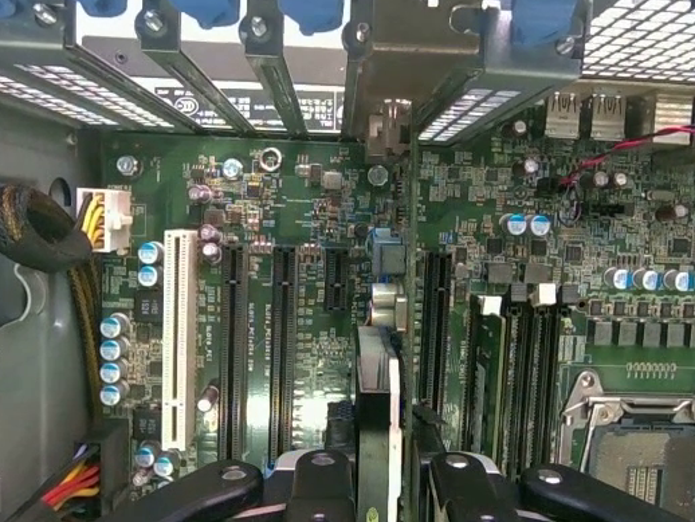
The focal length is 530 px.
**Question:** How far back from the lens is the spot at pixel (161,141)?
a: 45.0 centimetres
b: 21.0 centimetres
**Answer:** b

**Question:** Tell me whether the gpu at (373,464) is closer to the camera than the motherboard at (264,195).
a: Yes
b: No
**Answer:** a

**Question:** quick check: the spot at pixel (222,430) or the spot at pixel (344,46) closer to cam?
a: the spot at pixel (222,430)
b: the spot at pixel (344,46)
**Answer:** b

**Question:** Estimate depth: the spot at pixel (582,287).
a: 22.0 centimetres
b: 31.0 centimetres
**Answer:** a

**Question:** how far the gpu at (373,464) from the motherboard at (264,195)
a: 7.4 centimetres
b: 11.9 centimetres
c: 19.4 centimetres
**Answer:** b

